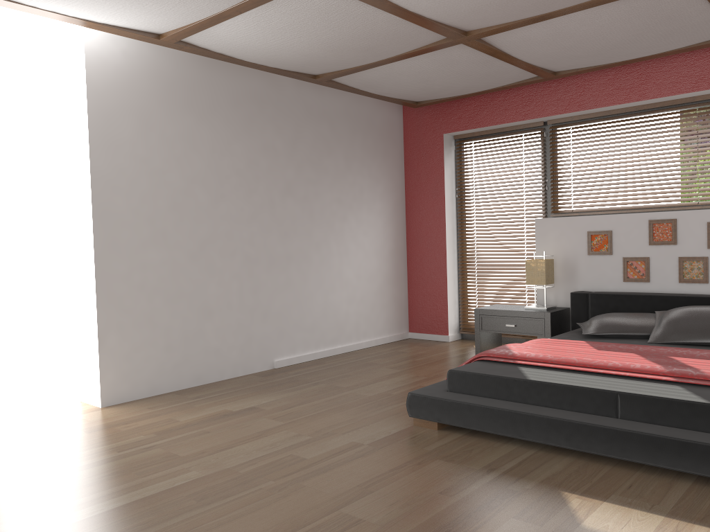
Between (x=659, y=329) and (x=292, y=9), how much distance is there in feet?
10.2

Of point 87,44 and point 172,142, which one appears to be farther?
point 172,142

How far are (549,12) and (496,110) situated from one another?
214 cm

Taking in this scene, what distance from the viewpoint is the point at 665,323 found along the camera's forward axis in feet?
13.4

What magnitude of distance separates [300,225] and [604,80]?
2.83m

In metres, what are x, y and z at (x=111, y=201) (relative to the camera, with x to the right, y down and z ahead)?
(-1.62, -0.43, 4.09)

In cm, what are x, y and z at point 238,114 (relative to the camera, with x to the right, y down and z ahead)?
(-92, -120, 488)

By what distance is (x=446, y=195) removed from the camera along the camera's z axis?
20.4ft

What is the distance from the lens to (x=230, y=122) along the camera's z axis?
4.82m

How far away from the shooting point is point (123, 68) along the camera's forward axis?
13.6ft

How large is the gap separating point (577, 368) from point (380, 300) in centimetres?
310

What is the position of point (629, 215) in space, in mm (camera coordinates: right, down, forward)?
(2204, -404, 4942)

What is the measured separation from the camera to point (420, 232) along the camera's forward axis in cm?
642

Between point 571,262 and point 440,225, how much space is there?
56.8 inches

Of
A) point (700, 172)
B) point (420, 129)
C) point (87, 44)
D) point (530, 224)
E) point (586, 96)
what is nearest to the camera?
point (87, 44)

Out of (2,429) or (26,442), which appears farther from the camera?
(2,429)

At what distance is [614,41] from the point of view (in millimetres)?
4085

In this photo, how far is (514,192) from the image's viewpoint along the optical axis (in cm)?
590

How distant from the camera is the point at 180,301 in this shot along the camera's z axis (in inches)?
177

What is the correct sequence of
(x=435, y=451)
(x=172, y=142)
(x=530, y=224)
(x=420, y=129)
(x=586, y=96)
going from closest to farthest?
(x=435, y=451)
(x=172, y=142)
(x=586, y=96)
(x=530, y=224)
(x=420, y=129)

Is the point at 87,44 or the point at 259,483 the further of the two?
the point at 87,44

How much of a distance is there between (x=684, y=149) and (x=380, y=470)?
3793 millimetres

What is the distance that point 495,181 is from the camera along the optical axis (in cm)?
608
